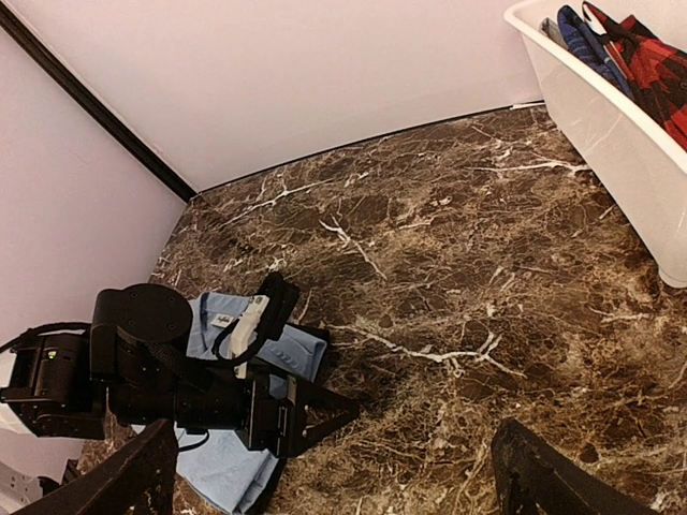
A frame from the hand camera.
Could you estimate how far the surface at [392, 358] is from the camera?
36.7 cm.
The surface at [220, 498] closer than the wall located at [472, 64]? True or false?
True.
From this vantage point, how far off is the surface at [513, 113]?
46.8 cm.
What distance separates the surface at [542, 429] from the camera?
25.1 cm.
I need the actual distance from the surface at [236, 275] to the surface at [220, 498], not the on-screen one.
35.7 cm.
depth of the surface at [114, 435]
52.9 cm.
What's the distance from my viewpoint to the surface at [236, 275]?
58.8 cm.
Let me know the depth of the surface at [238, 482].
31.6 cm.
